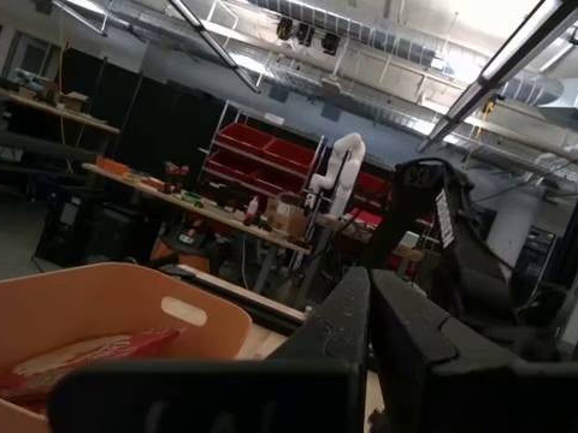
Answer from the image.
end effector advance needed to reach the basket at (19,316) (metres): 0.204
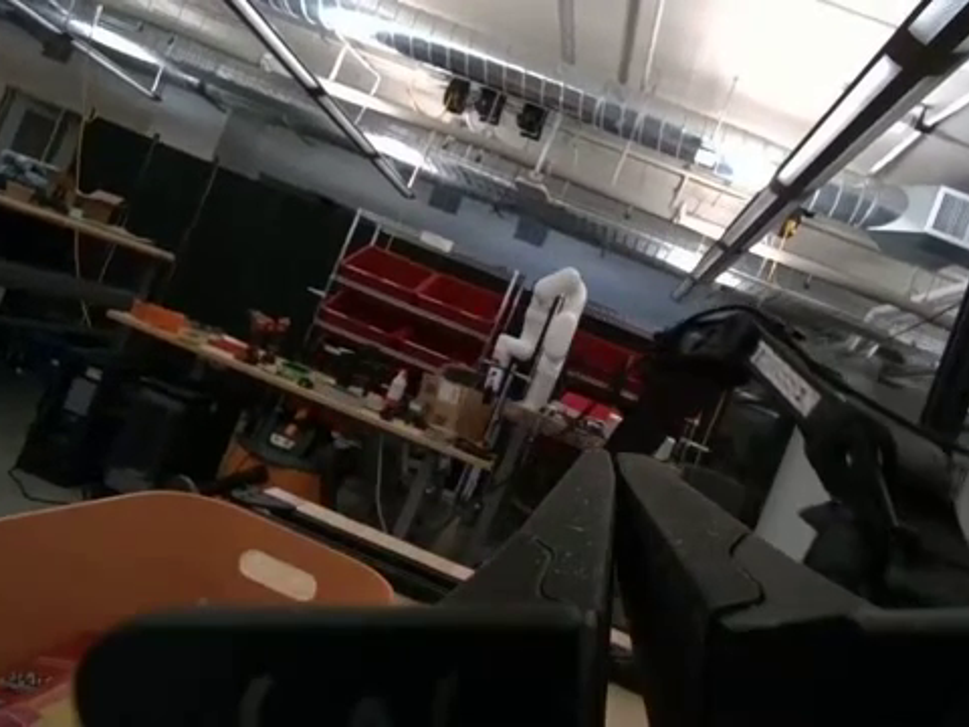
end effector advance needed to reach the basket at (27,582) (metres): 0.206
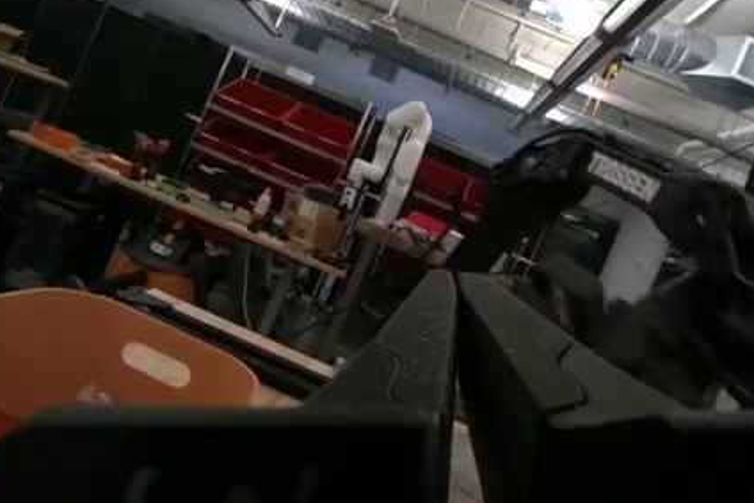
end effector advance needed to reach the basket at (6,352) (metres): 0.256
